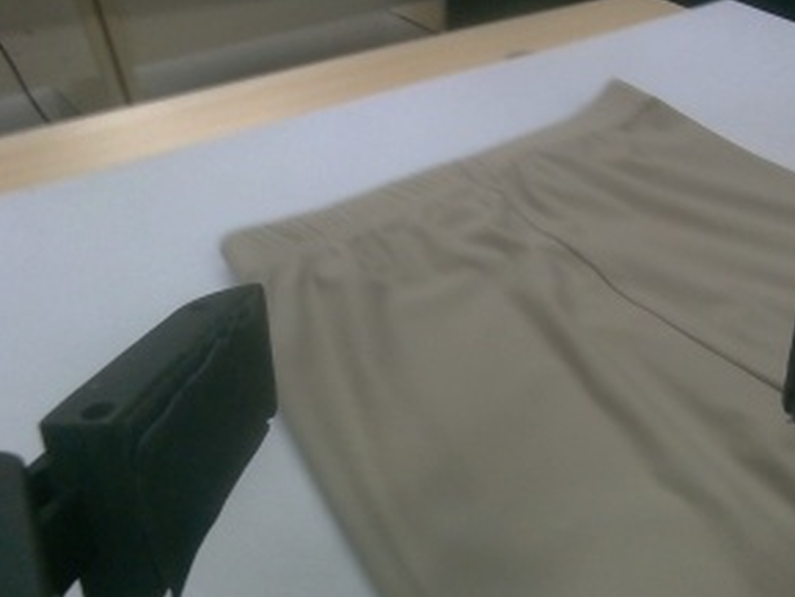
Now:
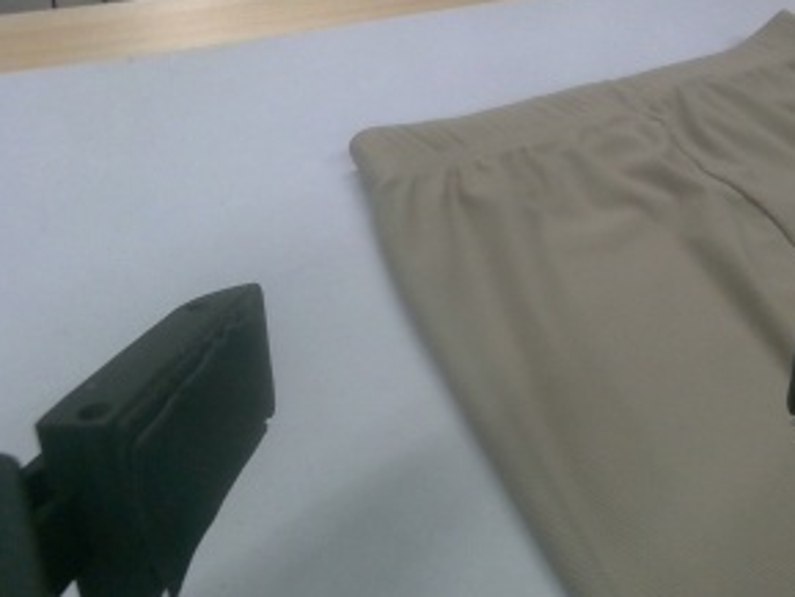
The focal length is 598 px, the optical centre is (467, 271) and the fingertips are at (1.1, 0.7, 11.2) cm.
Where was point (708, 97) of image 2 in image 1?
[540, 165]
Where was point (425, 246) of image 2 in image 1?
[281, 325]
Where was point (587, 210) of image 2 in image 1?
[429, 276]
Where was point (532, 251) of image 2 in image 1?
[375, 319]
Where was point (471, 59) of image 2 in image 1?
[337, 153]
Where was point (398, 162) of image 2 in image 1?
[260, 256]
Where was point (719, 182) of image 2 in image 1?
[546, 238]
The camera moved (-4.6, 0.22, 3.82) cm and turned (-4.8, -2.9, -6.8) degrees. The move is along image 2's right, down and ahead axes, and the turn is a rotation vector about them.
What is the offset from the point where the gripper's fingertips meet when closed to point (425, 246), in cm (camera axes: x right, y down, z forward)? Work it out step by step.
In image 1: (281, 325)
Lens distortion: small
Corrected for the turn = (281, 325) rotated by (4.8, 2.9, 6.8) degrees = (312, 254)
Disparity in x = 312 − 425 = -113 px
Pixels from centre = 312 − 467 = -155 px
Depth = (focal length × move right − pixels from centre × move ahead) ÷ disparity = (598 × (-4.6) − (-155) × 3.82) ÷ (-113) = (-2750.8 − (-592.1)) ÷ (-113) = -2158.7 ÷ (-113) = 19.1 cm
Right of the camera = (x − centre x) × depth ÷ focal length = (425 − 467) × 19.1 ÷ 598 = -1.3 cm
Down from the camera = (y − centre y) × depth ÷ focal length = (246 − 271) × 19.1 ÷ 598 = -0.8 cm
From the fingertips = (right, down, depth) − fingertips = (-1.3, -0.8, 19.1) − (1.1, 0.7, 11.2) = (-2.4, -1.5, 7.9) cm
Between the fingers? no
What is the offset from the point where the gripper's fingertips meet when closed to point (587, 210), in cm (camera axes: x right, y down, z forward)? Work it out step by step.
In image 1: (429, 276)
Lens distortion: small
Corrected for the turn = (429, 276) rotated by (4.8, 2.9, 6.8) degrees = (462, 223)
Disparity in x = 462 − 587 = -125 px
Pixels from centre = 462 − 467 = -5 px
Depth = (focal length × move right − pixels from centre × move ahead) ÷ disparity = (598 × (-4.6) − (-5) × 3.82) ÷ (-125) = (-2750.8 − (-19.1)) ÷ (-125) = -2731.7 ÷ (-125) = 21.9 cm
Right of the camera = (x − centre x) × depth ÷ focal length = (587 − 467) × 21.9 ÷ 598 = 4.4 cm
Down from the camera = (y − centre y) × depth ÷ focal length = (210 − 271) × 21.9 ÷ 598 = -2.2 cm
From the fingertips = (right, down, depth) − fingertips = (4.4, -2.2, 21.9) − (1.1, 0.7, 11.2) = (3.3, -2.9, 10.7) cm
Between the fingers? no
